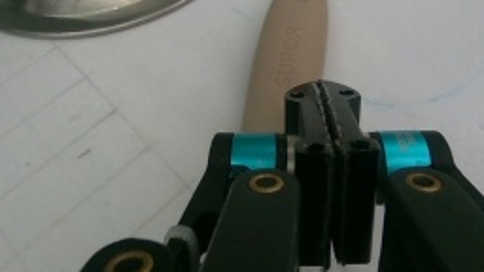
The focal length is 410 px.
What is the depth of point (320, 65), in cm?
12.8
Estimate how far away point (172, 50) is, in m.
0.152
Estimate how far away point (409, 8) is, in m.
0.161
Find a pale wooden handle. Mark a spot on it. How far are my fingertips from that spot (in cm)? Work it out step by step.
Where the fingertips would meet: pixel (308, 127), depth ≈ 11.2 cm
Pale wooden handle: pixel (292, 50), depth ≈ 12.6 cm
Ahead = object depth - fingertip depth = 12.6 - 11.2 = 1.4 cm
Right of the fingertips ≈ -0.4 cm
Down from the fingertips ≈ -2.3 cm
Distance = √(ahead² + right² + down²) = √(1.4² + (-0.4)² + (-2.3)²) = 2.7 cm
